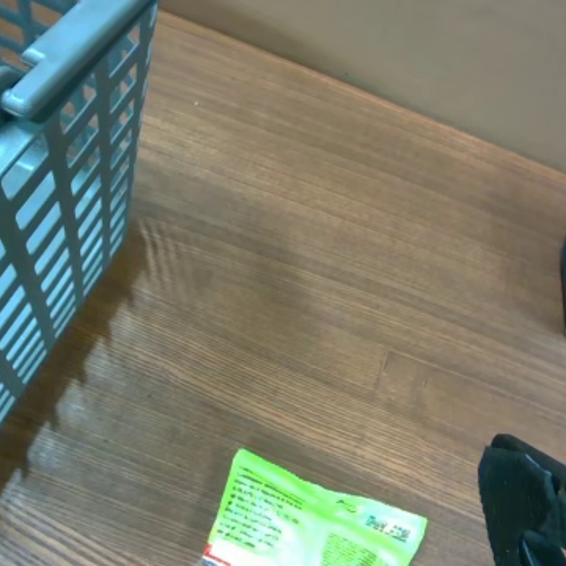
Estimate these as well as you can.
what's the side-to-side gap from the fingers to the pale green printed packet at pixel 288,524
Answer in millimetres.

41 millimetres to the right

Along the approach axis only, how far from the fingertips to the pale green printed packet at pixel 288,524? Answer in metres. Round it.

Roughly 0.17 metres

